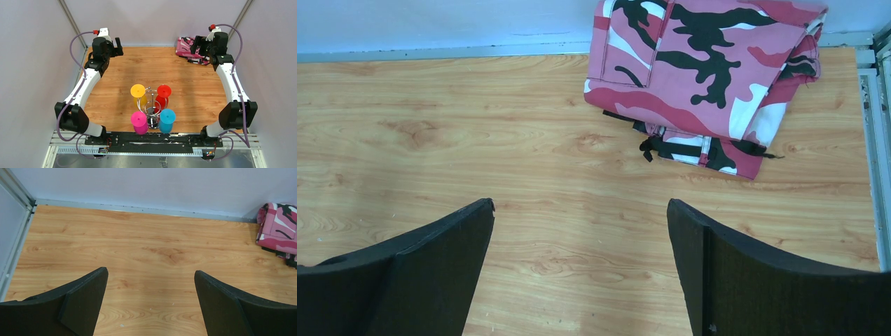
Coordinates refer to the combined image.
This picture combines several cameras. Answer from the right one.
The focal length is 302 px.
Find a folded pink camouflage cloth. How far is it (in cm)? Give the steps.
Position in the image: (710, 77)
Edge pixels: (588, 69), (795, 91)
Size in the image = sqrt((795 - 588)^2 + (91 - 69)^2) = 208 px
Physical size ≈ 26.4 cm
Depth = focal length * physical size / size in the image = 302 * 26.4 / 208 = 38.3 cm
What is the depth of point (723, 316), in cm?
8.7
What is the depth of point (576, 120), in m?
0.468
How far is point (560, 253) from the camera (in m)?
0.421
